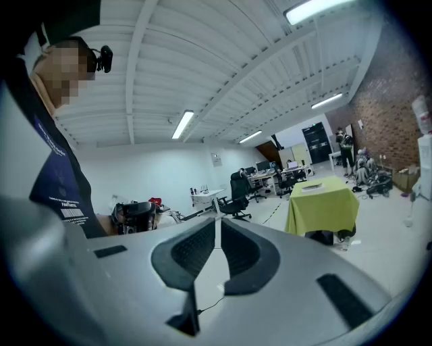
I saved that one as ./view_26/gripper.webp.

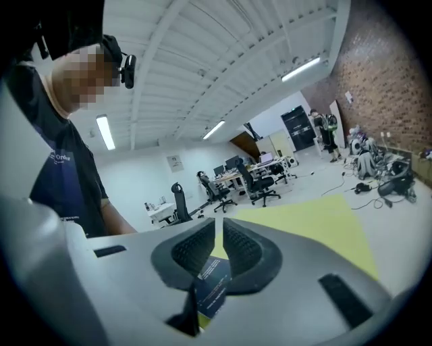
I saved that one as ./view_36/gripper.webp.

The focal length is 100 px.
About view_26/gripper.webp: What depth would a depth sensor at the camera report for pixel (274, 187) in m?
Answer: approx. 3.43 metres
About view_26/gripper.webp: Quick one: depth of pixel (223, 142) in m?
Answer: approx. 5.07 metres
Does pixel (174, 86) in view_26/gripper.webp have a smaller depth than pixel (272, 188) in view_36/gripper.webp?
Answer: yes
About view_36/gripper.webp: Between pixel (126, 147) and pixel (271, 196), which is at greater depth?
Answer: pixel (126, 147)
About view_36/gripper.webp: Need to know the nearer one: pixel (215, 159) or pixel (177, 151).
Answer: pixel (177, 151)
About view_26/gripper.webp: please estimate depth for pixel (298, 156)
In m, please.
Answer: approx. 5.53 metres
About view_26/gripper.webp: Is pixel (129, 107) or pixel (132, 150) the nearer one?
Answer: pixel (129, 107)
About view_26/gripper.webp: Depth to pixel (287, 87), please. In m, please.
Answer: approx. 2.02 metres
